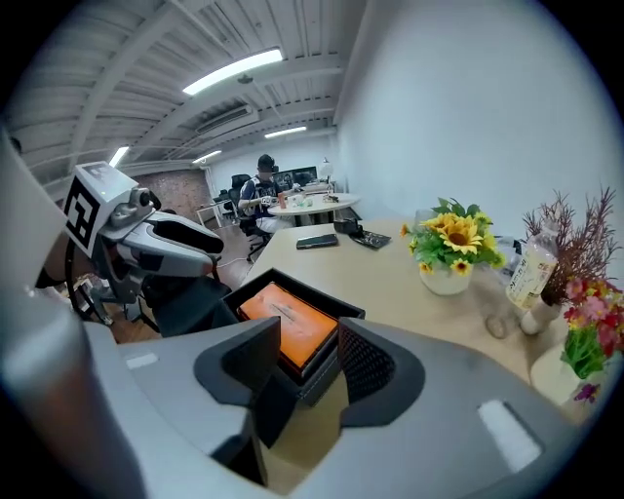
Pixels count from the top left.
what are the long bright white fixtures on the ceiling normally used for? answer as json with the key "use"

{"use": "lighting up the room"}

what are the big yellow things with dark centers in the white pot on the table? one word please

sunflowers

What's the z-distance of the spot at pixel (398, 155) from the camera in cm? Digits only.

115.9

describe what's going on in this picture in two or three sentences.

a gripper is open over a wooden table, just in front of a black box with something flat and orange inside. potted flowers and a bottle sit on the right side of the table, and another robotic arm or gripper is on the left. in the background, a person in a dark cap sits at another table in a room with a white wall and a ribbed ceiling.

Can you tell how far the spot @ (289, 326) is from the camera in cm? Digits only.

18.4

